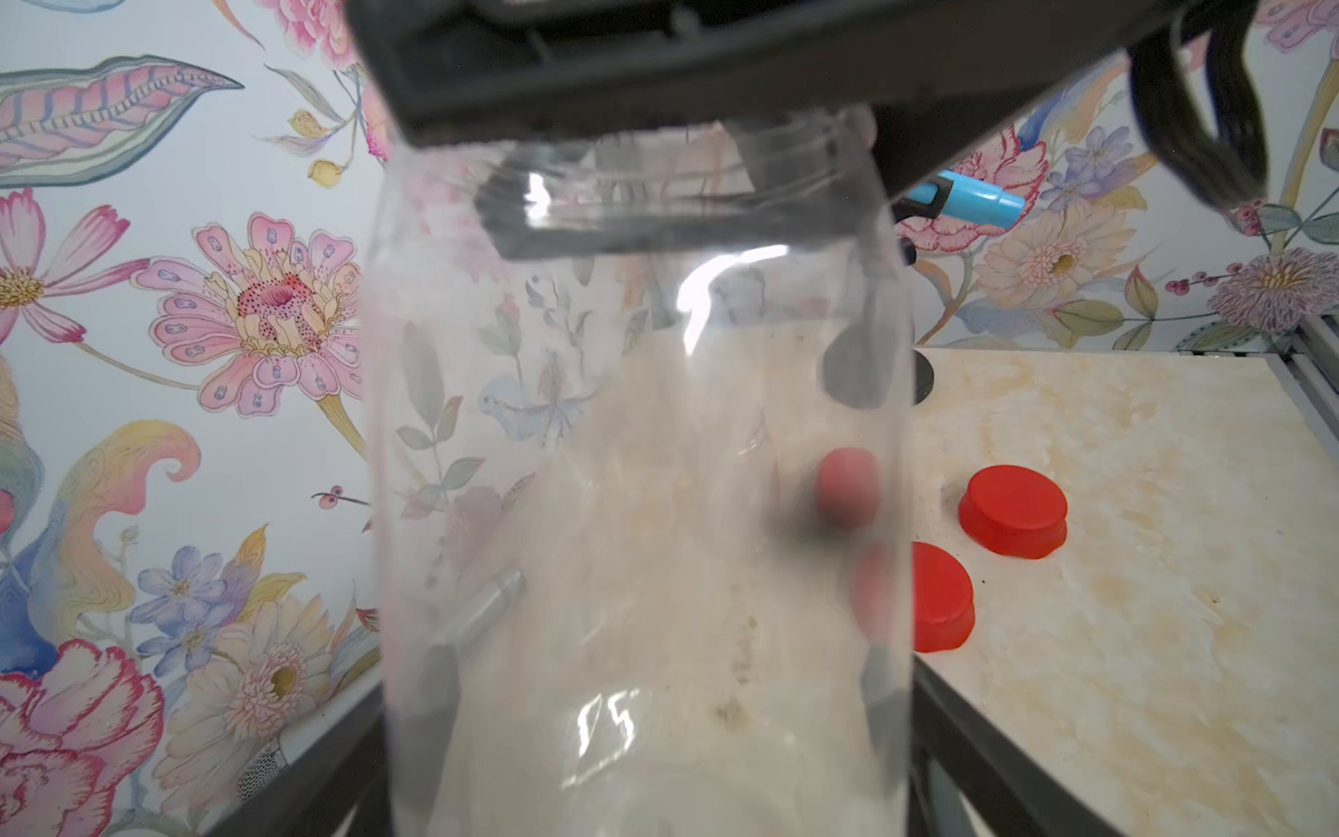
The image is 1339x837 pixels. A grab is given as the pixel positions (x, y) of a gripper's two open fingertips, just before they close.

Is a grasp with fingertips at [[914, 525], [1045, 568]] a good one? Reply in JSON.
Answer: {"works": false, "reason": "slips"}

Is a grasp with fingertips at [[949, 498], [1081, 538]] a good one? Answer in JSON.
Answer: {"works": true}

